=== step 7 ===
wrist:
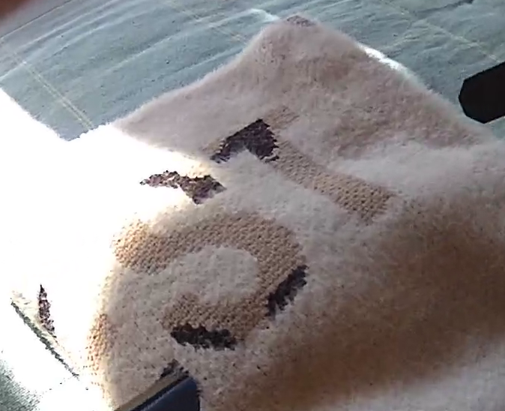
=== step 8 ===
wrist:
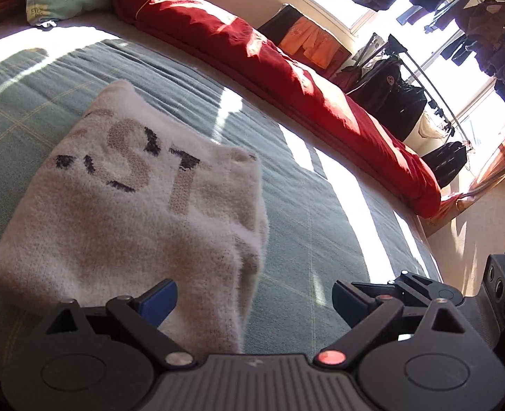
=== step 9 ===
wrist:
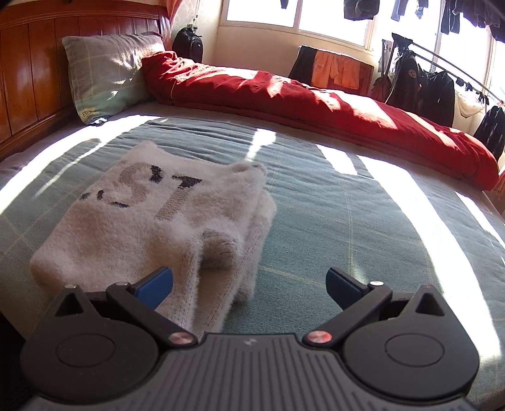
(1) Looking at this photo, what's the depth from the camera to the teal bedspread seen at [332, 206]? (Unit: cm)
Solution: Roughly 42.5 centimeters from the viewpoint.
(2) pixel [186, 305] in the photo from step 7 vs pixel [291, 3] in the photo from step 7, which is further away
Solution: It would be pixel [291, 3] in the photo from step 7.
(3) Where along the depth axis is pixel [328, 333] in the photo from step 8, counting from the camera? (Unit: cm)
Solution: I'd say 32.7 centimeters.
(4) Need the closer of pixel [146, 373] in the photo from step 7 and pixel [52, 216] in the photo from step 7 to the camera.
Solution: Should be pixel [146, 373] in the photo from step 7.
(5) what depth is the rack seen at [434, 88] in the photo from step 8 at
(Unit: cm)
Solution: Depth: 163.7 centimeters.
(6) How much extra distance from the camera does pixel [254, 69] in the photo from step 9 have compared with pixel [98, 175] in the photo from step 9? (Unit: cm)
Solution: 172.2 centimeters behind.
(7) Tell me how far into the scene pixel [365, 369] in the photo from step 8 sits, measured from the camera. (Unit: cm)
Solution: About 5.1 centimeters.
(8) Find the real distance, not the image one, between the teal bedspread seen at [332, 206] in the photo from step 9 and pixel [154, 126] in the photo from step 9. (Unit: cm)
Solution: It comes to 57.5 centimeters.
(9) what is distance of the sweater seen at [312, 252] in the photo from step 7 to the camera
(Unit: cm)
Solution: 23.2 centimeters.
